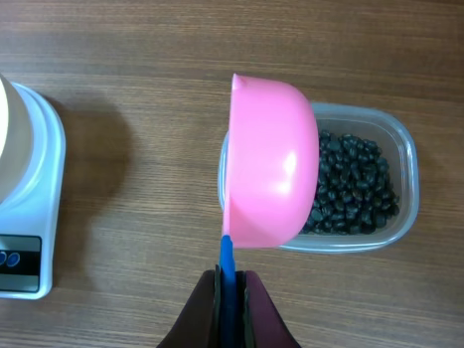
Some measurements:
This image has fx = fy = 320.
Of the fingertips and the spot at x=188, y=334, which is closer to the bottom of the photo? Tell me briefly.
The spot at x=188, y=334 is nearer the bottom of the photo than the fingertips.

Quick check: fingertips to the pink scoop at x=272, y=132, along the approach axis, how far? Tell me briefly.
3.0 cm forward.

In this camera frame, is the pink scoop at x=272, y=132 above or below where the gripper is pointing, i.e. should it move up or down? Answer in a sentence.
Shift up, then it points at the pink scoop at x=272, y=132.

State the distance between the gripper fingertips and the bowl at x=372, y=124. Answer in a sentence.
Distance is 23.3 cm.

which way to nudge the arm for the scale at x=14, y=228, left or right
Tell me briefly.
Confirmed: left.

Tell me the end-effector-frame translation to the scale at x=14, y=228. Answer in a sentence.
The TCP reaches the scale at x=14, y=228 after a tool-frame translation of 21.6 cm left, 11.4 cm down and 19.0 cm forward.

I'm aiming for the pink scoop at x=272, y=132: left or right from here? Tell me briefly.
Right!

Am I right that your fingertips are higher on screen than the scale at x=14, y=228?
No.

